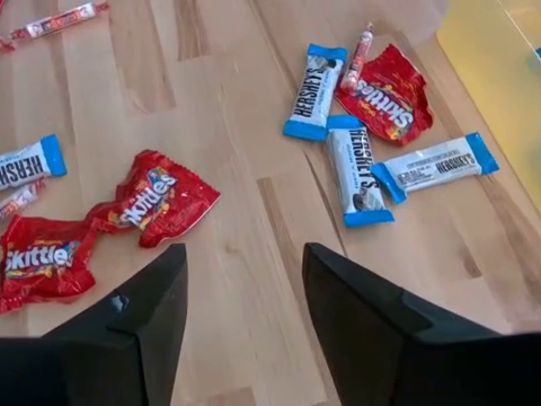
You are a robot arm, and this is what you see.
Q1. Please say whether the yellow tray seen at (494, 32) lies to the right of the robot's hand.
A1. yes

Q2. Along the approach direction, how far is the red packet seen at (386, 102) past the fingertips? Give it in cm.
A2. 21.1 cm

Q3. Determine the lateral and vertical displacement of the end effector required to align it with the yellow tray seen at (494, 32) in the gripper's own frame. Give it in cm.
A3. 19.2 cm to the right, 7.8 cm up

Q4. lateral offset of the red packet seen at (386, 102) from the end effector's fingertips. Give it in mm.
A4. 125 mm to the right

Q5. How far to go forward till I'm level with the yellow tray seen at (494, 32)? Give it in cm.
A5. 20.0 cm

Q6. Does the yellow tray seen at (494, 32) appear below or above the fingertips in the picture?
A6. above

